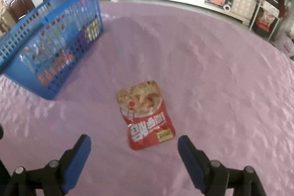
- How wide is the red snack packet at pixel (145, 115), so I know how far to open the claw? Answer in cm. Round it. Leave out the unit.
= 6
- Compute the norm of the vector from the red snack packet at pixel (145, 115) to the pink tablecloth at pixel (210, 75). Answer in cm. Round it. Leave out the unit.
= 13
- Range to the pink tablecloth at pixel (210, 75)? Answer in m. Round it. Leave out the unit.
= 0.20
